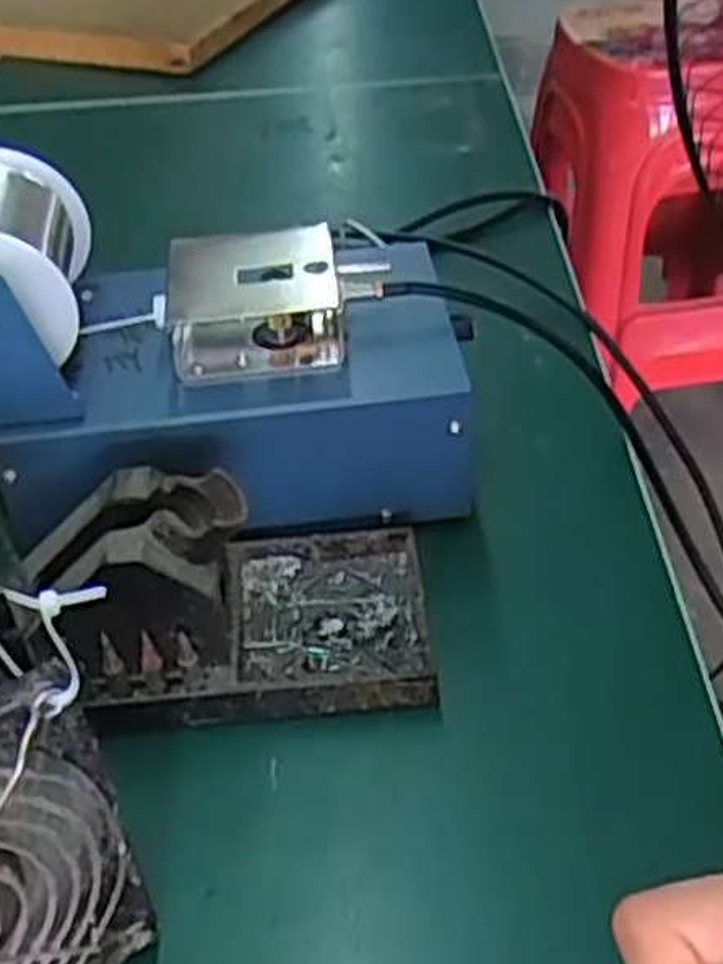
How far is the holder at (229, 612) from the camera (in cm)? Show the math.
Opposite edges: (24, 573), (417, 544)
Actual span: about 13.8 cm
Apparent span = sqrt((417 - 24)^2 + (573 - 544)^2) = 394 px
Focal length: about 1120 px
Depth = focal length * actual span / apparent span = 1120 * 13.8 / 394 = 39.2 cm
